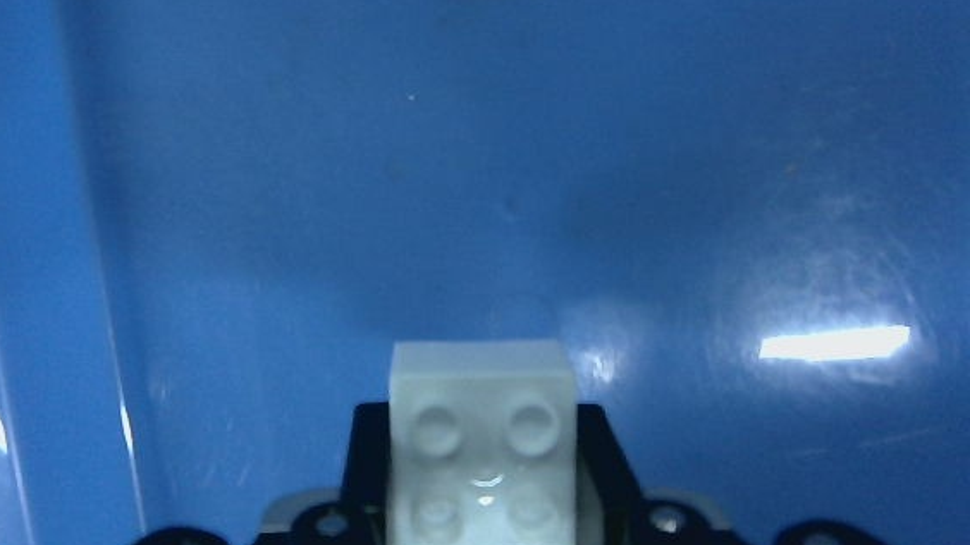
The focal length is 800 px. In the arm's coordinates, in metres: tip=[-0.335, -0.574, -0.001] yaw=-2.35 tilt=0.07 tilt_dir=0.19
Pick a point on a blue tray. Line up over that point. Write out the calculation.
Blue tray: at (313, 57)
Going straight down, the gripper lands at: (485, 445)
Gap right in the image ≈ -0.035 m
Gap up in the image ≈ 0.079 m
Image right, in the arm's axes = (cos(yaw), sin(yaw)) = (cos(-2.35), sin(-2.35)) = (-0.703, -0.711)
Image up, in the arm's axes = (-sin(yaw), cos(yaw)) = (0.711, -0.703)
Move = gap right × image right + gap up × image up = -0.035 × (-0.703, -0.711) + 0.079 × (0.711, -0.703) = (0.081, -0.031) m
Goal = tip + move = (-0.335, -0.574) + (0.081, -0.031) = (-0.254, -0.605) m
Distance to move = √(0.081² + (-0.031)²) = 0.087 m
Lined up before the move (within 0.02 m)? 0.087 ≥ 0.02, so no
